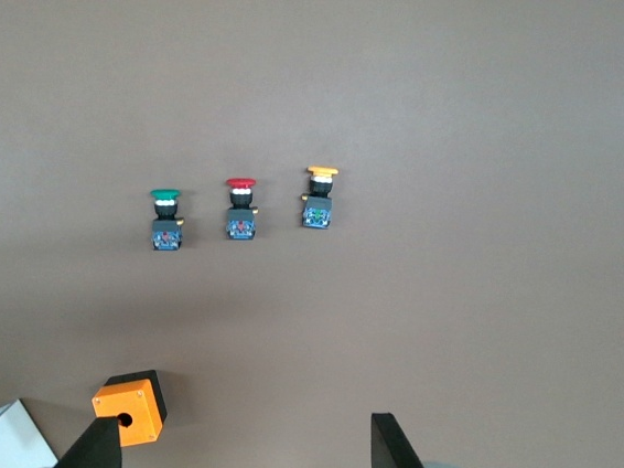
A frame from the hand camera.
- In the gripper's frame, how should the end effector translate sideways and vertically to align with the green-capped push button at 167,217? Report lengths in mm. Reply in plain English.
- In gripper coordinates, pointing the fingers straight at the green-capped push button at 167,217 calls for a shift of 125 millimetres to the left and 77 millimetres up.
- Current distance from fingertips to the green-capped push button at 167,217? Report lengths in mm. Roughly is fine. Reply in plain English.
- The distance from the fingertips to the green-capped push button at 167,217 is 432 millimetres.
